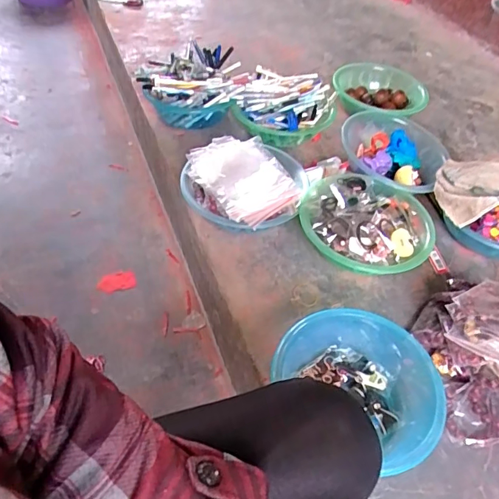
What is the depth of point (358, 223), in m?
0.799
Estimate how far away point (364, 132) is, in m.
0.925
